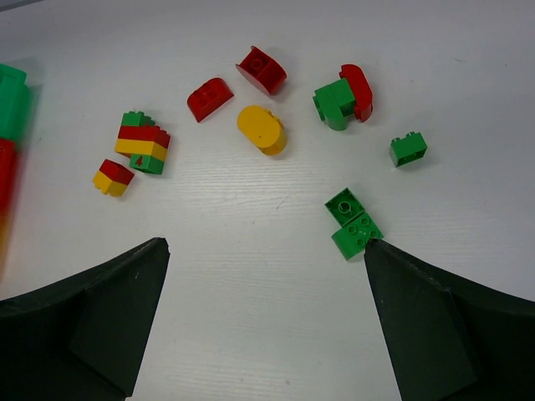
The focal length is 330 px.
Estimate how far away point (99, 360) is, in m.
0.091
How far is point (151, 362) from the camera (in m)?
0.409
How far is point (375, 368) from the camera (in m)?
0.334
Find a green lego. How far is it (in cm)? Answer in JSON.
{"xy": [407, 149], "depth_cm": 33.6}
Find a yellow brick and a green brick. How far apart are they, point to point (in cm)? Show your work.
Yellow brick: at (125, 146), depth ≈ 44.7 cm
Green brick: at (145, 163), depth ≈ 43.2 cm
Difference in the image plane ≈ 4.1 cm
Depth difference = 44.7 − 43.2 = 1.5 cm
Total distance = √(difference in the image plane² + depth difference²) = √(4.1² + 1.5²) = 4.4 cm
